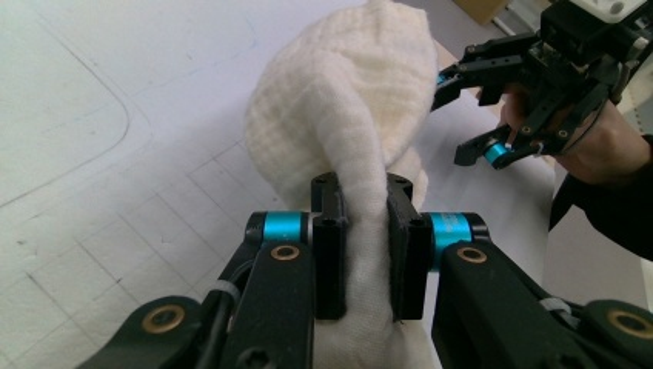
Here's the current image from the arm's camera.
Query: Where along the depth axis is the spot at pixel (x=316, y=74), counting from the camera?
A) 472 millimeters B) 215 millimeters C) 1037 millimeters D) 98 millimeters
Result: D) 98 millimeters
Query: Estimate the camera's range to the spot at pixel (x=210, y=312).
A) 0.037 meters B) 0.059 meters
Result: B) 0.059 meters
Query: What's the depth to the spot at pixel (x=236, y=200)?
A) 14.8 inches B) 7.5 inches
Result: B) 7.5 inches
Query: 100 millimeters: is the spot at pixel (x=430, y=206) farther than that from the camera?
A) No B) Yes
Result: B) Yes
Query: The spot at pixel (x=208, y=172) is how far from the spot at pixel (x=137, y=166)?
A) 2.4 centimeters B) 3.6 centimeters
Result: B) 3.6 centimeters
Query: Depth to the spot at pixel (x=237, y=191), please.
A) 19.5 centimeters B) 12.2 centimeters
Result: A) 19.5 centimeters
